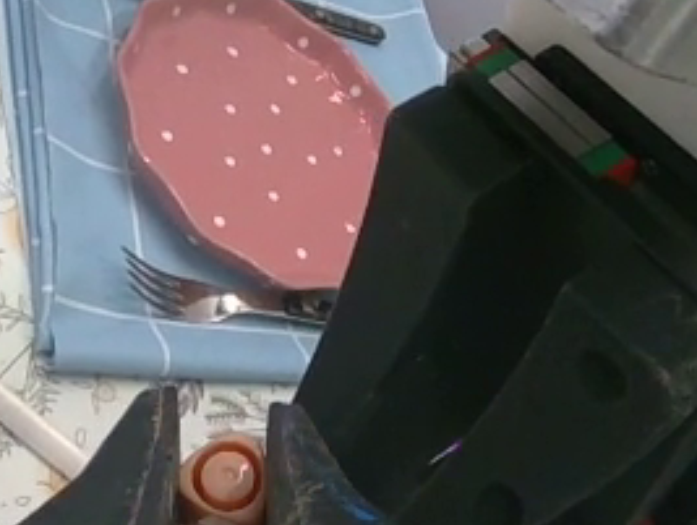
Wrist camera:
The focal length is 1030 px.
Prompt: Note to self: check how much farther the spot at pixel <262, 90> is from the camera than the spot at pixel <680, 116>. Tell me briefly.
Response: By about 44.0 centimeters.

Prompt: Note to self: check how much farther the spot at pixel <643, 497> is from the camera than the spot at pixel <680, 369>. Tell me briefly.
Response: By about 3.1 centimeters.

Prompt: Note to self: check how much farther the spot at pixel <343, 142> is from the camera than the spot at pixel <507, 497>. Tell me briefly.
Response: By about 44.8 centimeters.

